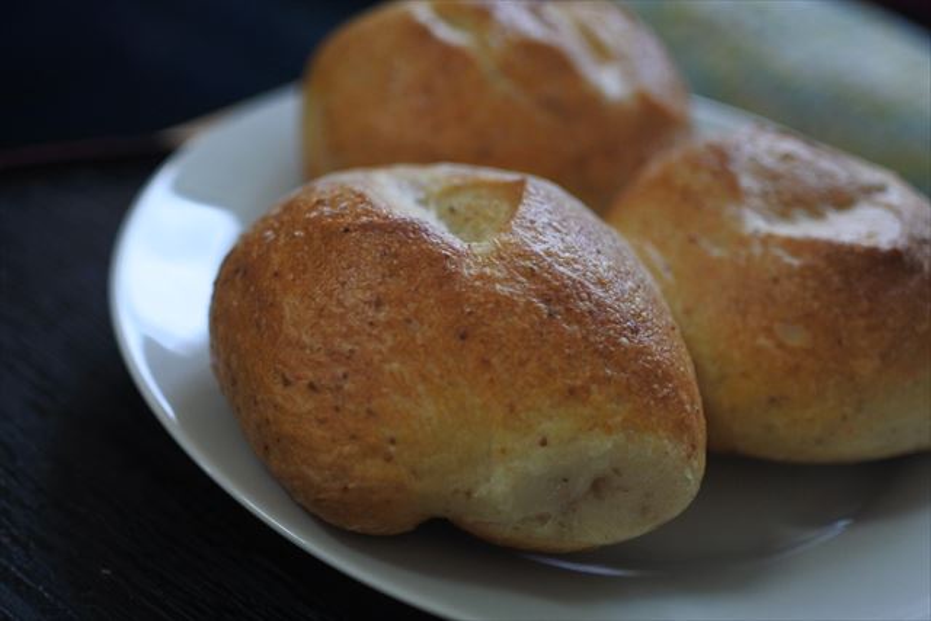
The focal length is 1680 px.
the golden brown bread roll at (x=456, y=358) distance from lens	29 cm
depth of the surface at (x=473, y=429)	29 cm
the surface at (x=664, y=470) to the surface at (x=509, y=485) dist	3 cm
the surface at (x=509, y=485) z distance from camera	29 cm
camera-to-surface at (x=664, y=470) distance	30 cm
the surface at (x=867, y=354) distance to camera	33 cm
